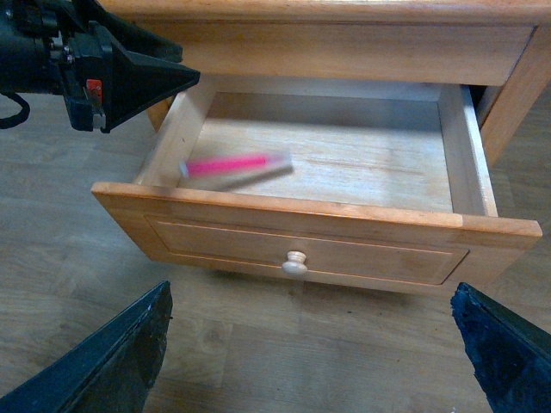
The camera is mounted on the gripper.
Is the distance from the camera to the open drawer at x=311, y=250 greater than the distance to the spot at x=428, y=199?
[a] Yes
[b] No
b

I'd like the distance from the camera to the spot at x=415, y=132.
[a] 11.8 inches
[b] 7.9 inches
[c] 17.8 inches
c

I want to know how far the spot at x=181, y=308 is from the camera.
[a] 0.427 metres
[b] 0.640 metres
b

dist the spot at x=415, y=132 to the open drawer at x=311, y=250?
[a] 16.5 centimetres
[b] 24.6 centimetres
b

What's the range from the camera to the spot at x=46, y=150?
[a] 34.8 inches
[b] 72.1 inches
a

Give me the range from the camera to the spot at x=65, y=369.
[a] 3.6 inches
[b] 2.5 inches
b

